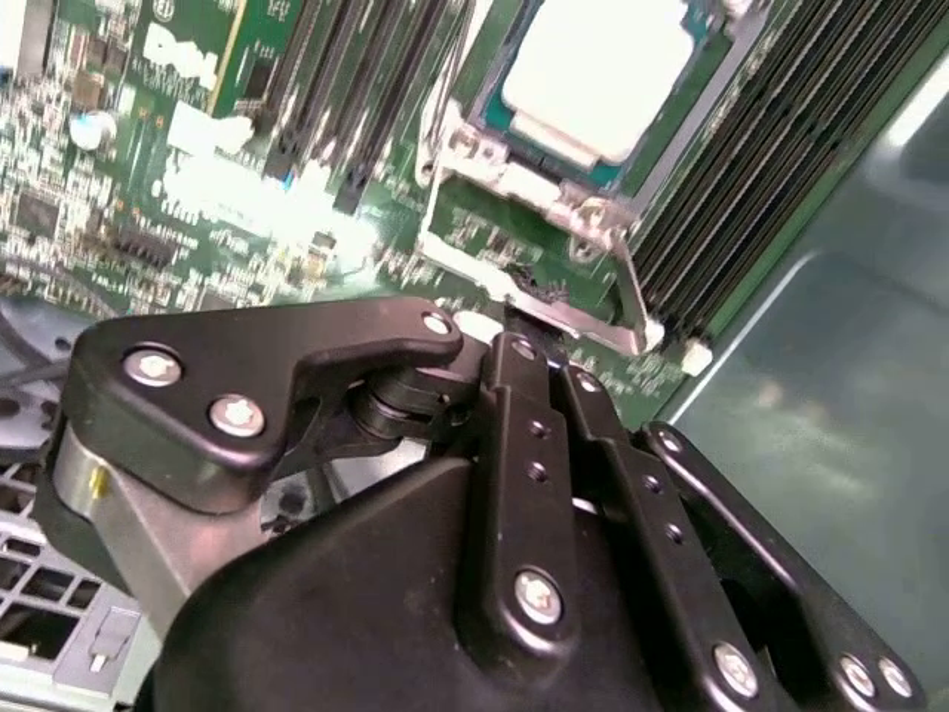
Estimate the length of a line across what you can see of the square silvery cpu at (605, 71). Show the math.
True size ≈ 4.3 cm
Edge pixels: (526, 30), (663, 101)
Size in the image = √((663 - 526)² + (101 - 30)²) = 154 px
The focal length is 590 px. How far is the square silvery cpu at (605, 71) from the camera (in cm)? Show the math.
Depth = focal length · true size / size in the image = 590 · 4.3 / 154 = 16.5 cm
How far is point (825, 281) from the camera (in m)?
0.182
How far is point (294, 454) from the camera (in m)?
0.095
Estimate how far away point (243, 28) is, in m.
0.133
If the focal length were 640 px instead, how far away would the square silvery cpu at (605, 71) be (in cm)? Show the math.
Depth = focal length · true size / size in the image = 640 · 4.3 / 154 = 17.9 cm
